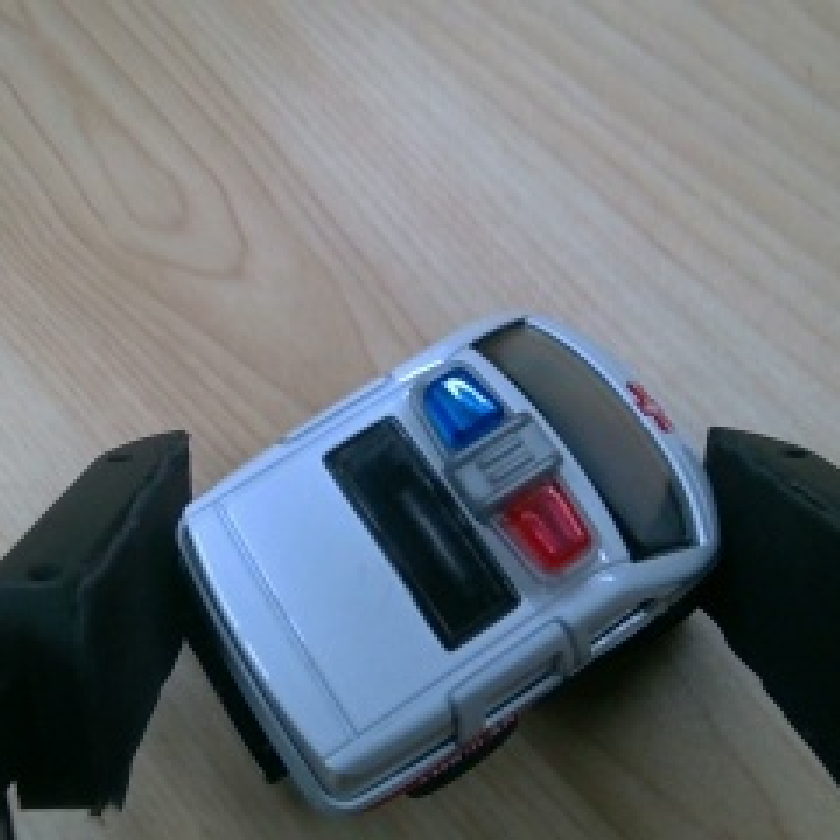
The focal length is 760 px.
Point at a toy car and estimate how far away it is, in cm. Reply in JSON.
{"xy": [467, 530], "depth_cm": 8.4}
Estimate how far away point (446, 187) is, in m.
0.130
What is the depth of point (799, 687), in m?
0.075
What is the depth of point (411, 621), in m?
0.085
